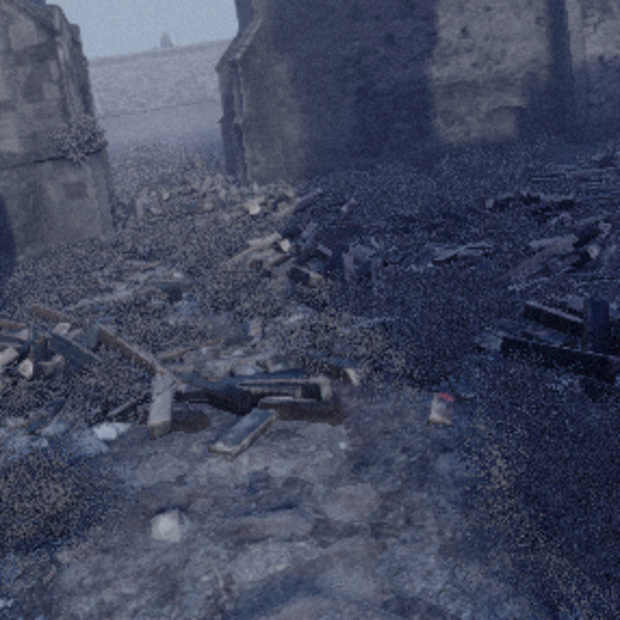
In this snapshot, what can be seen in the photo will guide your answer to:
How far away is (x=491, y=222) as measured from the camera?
11776 millimetres

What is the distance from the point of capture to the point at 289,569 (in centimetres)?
482

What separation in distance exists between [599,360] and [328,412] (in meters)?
2.30

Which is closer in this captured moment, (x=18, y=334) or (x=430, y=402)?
(x=430, y=402)

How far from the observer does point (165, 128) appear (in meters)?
66.5

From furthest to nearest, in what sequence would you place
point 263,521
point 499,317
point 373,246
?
point 373,246
point 499,317
point 263,521

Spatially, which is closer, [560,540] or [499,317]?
[560,540]

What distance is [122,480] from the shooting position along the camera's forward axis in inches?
239

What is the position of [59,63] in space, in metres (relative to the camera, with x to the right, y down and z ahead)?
(-5.21, -5.10, 13.42)

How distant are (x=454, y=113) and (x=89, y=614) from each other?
705 inches

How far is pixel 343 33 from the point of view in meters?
18.6

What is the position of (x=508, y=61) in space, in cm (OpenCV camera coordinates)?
(582, -735, 1985)

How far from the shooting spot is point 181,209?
1758 centimetres

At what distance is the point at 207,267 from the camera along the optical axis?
12.0 m

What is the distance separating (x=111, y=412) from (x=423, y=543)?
345 centimetres

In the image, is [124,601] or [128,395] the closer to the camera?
[124,601]

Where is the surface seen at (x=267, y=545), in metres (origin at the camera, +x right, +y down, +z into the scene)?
(-0.30, 1.51, 4.97)

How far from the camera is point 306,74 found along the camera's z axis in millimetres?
19495

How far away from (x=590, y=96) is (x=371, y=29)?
683 centimetres

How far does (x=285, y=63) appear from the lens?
19.6m

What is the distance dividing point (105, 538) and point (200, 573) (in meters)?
0.88

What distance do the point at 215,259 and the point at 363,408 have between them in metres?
5.33

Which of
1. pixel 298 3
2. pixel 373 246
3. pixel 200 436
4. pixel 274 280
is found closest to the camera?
pixel 200 436
